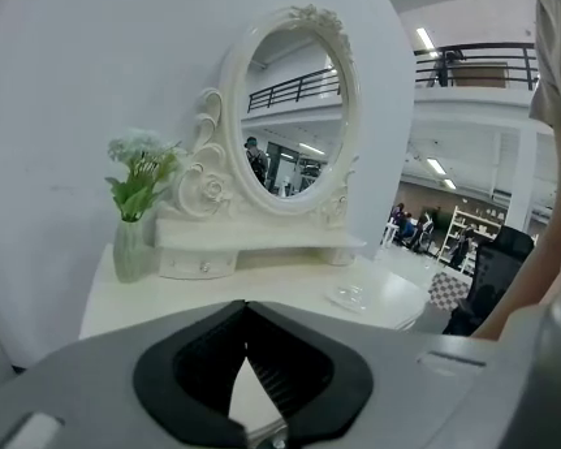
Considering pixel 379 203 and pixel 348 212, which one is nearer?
pixel 348 212

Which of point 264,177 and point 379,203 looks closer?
point 264,177

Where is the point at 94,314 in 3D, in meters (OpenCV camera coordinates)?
(-0.281, 0.152, 0.215)

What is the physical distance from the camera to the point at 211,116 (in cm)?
40.9

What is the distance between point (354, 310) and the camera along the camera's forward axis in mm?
468

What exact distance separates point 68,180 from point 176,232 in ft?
0.995

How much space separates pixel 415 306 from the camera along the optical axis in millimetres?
556

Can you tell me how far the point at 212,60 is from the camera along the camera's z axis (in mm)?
383

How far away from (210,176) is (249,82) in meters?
0.287

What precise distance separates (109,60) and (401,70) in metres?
1.407

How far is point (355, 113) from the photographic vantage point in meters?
0.699

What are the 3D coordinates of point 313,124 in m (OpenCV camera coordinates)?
(0.125, -0.357, 0.658)

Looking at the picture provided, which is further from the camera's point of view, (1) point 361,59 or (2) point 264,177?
(1) point 361,59

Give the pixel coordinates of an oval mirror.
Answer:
(289,112)

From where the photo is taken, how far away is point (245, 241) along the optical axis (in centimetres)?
46.2

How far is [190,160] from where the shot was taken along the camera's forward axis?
0.425m

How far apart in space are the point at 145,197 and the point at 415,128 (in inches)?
168.25

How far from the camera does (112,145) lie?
0.205 m
